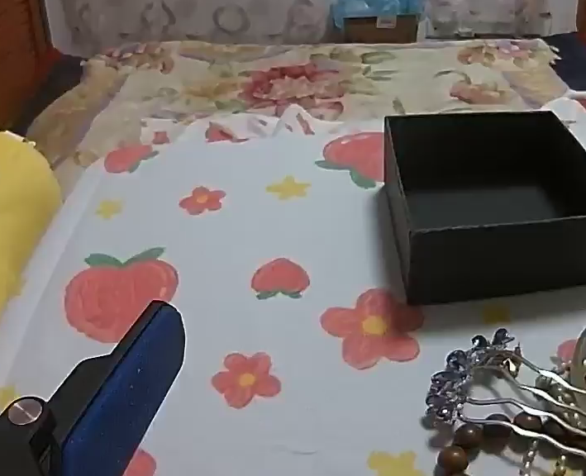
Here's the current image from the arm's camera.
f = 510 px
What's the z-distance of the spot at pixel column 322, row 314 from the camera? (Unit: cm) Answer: 28.7 centimeters
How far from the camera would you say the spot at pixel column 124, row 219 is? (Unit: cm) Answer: 37.4 centimeters
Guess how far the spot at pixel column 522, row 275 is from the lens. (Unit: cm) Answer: 26.5 centimeters
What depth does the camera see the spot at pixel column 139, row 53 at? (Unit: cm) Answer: 134.9 centimeters
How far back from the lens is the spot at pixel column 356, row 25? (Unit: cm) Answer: 184.3 centimeters
